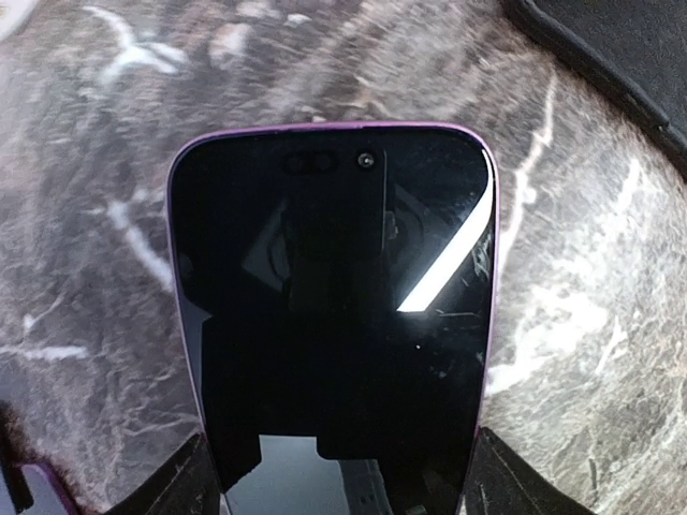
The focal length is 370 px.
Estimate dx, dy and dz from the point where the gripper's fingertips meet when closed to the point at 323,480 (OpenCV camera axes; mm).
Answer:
(-6, 10, 1)

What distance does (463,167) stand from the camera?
0.076 m

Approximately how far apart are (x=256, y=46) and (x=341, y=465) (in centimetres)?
12.4

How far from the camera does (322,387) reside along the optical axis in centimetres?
8.7

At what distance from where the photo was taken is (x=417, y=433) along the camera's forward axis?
0.291 ft

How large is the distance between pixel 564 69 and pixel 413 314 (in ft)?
0.277

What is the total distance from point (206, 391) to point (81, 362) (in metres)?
0.074

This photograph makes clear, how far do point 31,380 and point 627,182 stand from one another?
0.248 m

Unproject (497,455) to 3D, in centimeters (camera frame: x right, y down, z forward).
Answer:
(3.8, 4.6, 7.2)

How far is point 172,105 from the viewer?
0.339ft

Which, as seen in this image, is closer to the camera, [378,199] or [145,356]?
[378,199]

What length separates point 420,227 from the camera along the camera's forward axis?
79mm

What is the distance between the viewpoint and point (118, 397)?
0.384 ft

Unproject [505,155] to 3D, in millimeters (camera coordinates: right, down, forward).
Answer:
(46, -28, 89)

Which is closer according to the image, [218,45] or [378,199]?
[378,199]

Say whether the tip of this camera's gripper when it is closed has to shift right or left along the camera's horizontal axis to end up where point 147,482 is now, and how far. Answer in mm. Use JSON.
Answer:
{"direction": "left", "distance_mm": 44}

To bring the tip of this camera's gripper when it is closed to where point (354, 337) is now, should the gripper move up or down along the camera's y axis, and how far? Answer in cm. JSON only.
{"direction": "up", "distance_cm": 3.6}

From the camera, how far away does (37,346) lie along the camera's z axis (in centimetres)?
12.4

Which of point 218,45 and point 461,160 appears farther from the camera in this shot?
point 218,45

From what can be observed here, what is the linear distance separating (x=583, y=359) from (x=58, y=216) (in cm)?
18.9

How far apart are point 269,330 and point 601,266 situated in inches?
3.68

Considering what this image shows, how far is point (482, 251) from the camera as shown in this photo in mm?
80

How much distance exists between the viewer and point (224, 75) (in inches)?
3.92

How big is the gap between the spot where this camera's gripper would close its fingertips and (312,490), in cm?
1.7

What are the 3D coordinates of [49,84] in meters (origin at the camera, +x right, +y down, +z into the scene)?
(-0.121, -0.074, 0.112)
